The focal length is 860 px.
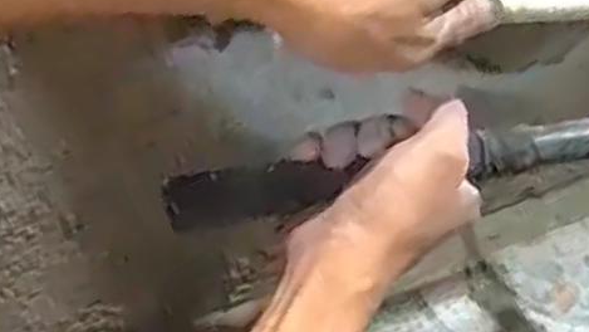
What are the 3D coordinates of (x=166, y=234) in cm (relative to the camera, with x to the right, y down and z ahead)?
(-8.1, 4.3, 54.8)

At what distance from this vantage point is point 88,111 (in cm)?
46.2

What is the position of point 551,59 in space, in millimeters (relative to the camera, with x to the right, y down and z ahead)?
(166, -69, 547)

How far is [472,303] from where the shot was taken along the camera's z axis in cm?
61.6

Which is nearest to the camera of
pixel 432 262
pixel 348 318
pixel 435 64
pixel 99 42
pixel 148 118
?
pixel 348 318

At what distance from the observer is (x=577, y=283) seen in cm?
61.4

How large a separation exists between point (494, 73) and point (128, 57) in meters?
0.24

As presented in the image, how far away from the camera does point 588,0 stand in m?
0.43

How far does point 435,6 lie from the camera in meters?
0.35

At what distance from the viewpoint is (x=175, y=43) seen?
17.56 inches

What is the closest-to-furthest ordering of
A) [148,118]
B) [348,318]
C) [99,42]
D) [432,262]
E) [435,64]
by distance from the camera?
[348,318], [99,42], [148,118], [435,64], [432,262]

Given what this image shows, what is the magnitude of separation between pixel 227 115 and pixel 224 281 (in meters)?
0.15

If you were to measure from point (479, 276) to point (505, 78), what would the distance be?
159 millimetres

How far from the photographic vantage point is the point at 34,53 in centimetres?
42.6

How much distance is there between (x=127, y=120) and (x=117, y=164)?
1.29 inches

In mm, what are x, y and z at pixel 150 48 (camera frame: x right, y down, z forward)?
(-73, -60, 444)

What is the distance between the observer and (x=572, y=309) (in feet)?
1.97

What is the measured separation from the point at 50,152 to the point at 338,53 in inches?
7.71

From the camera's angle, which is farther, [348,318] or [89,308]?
[89,308]

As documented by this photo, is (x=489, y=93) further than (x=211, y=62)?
Yes

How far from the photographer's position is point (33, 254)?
52.4 cm

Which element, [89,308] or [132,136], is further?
[89,308]

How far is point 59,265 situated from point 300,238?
19.2 cm
